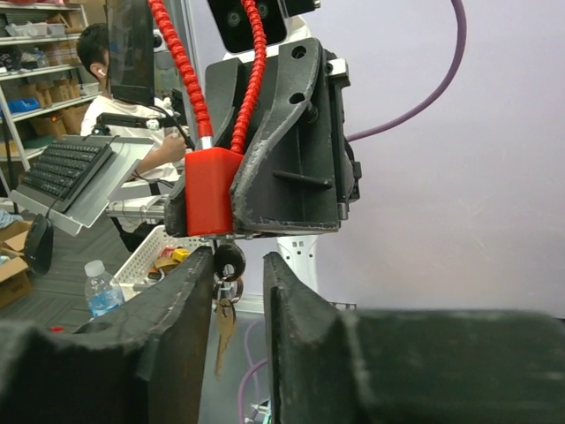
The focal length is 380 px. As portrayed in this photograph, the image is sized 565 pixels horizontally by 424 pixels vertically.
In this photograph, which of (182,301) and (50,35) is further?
(50,35)

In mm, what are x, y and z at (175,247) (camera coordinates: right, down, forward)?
(-323, 107, 1115)

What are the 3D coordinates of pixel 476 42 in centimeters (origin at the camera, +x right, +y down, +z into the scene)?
(29.2, -25.6, 59.2)

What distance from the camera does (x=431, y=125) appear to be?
2.156 feet

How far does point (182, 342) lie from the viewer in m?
0.089

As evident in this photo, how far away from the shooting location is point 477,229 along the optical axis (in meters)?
0.717

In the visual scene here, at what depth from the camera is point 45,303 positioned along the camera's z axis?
7.671 ft

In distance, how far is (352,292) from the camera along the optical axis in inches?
32.87

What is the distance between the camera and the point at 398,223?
74.4 cm

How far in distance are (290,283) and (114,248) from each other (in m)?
3.127

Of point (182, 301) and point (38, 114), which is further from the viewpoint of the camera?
point (38, 114)

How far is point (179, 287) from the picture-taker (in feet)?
0.324

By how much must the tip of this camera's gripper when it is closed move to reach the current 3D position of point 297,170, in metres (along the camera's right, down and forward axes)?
(0.025, -0.038, 0.042)

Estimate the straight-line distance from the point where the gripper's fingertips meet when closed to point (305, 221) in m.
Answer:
0.046

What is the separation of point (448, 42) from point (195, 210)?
606mm

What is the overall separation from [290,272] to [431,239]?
692 mm

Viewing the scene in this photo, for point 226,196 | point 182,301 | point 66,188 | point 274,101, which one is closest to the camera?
point 182,301

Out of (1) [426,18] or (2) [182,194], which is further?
(1) [426,18]

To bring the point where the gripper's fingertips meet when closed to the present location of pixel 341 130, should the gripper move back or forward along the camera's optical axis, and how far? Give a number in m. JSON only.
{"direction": "forward", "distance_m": 0.062}

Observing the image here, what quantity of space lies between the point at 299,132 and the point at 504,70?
54.9 centimetres

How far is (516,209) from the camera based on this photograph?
0.688 m

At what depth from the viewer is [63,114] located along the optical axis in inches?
162.65

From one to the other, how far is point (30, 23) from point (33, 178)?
4.157 meters

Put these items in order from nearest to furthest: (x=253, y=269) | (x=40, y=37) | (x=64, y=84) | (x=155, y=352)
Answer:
1. (x=155, y=352)
2. (x=253, y=269)
3. (x=40, y=37)
4. (x=64, y=84)

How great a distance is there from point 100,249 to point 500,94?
2.966 m

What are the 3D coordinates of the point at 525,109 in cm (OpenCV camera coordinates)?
(37.8, -16.0, 61.8)

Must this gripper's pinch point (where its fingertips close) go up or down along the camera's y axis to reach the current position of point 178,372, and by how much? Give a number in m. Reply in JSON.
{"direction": "down", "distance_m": 0.019}
